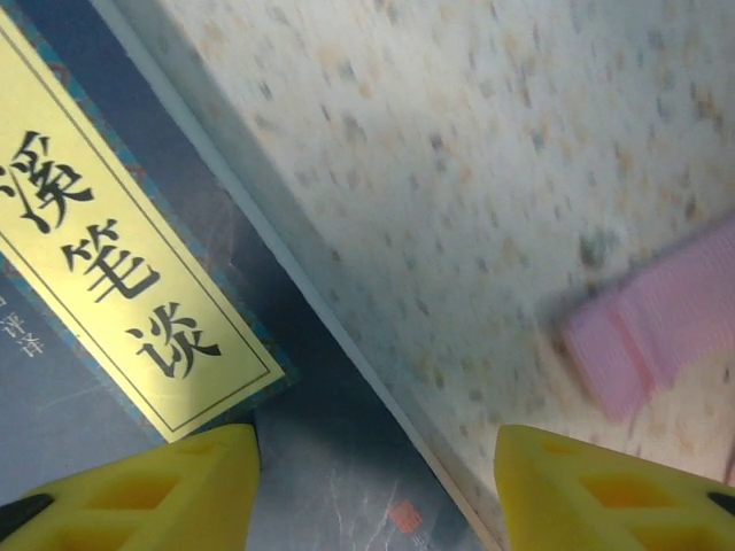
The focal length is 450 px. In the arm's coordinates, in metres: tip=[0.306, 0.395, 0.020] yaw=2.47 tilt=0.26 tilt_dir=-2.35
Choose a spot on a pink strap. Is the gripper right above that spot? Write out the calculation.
Pink strap: pixel (666, 327)
Going straight down, the gripper lands at: (374, 428)
Gap right in the image ≈ 0.063 m
Gap up in the image ≈ 0.023 m
Image right, in the arm's axes = (cos(yaw), sin(yaw)) = (cos(2.47), sin(2.47)) = (-0.783, 0.622)
Image up, in the arm's axes = (-sin(yaw), cos(yaw)) = (-0.622, -0.783)
Move = gap right × image right + gap up × image up = 0.063 × (-0.783, 0.622) + 0.023 × (-0.622, -0.783) = (-0.064, 0.021) m
Goal = tip + move = (0.306, 0.395) + (-0.064, 0.021) = (0.242, 0.416) m
Length of the move = √((-0.064)² + 0.021²) = 0.067 m
Lined up (within 0.02 m)? 0.067 ≥ 0.02, so no
